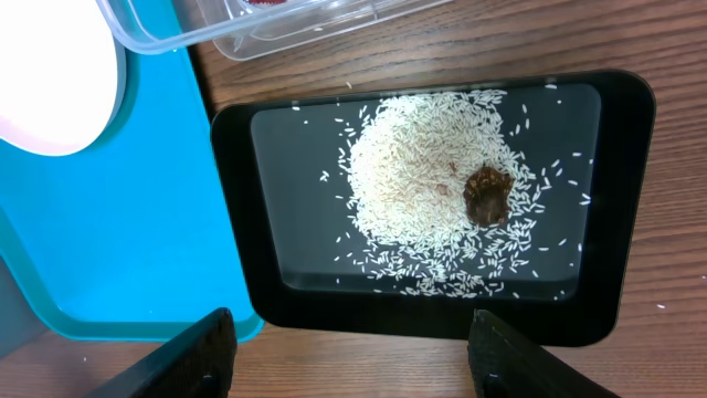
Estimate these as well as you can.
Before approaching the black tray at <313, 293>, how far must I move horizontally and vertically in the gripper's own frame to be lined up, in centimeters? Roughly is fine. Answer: Left 4 centimeters, then down 15 centimeters.
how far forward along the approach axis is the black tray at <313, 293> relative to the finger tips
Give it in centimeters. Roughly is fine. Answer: 19 centimeters.
